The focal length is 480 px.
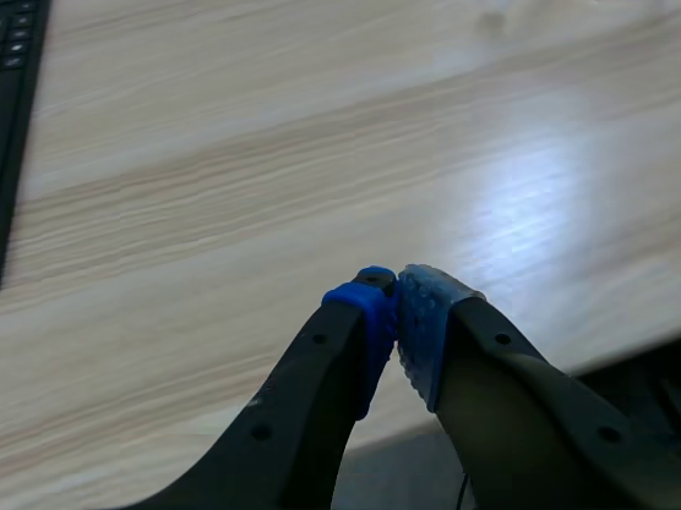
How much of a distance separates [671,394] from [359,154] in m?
0.33

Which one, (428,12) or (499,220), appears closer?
(499,220)

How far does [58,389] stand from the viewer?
0.755 ft

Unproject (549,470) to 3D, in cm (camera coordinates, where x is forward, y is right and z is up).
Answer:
(6.8, 3.1, -3.2)

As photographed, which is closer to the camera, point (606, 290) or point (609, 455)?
point (609, 455)

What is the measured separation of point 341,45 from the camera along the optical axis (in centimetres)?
35.0

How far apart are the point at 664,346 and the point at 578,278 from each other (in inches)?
1.84

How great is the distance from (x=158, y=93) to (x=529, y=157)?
254mm

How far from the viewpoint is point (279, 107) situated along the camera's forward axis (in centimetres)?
32.1

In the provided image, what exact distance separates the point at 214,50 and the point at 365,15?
116 mm

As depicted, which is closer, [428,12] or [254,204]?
[254,204]

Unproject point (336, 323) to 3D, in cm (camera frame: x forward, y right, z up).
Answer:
(9.8, -0.1, -1.4)

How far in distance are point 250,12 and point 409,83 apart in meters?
0.16

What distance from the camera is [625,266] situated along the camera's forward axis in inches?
8.86

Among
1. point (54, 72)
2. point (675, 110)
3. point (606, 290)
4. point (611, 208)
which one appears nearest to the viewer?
point (606, 290)

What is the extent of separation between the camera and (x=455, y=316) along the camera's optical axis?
98 mm

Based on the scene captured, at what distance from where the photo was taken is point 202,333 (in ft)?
0.78

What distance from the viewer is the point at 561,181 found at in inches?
10.12

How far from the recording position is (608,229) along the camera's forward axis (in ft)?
0.78

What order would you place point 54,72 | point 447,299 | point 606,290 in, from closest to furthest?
point 447,299
point 606,290
point 54,72

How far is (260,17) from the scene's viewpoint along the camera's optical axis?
0.38 meters

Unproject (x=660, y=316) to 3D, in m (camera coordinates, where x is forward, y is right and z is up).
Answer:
(0.209, 0.144, -0.028)

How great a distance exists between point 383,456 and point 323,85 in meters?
0.24
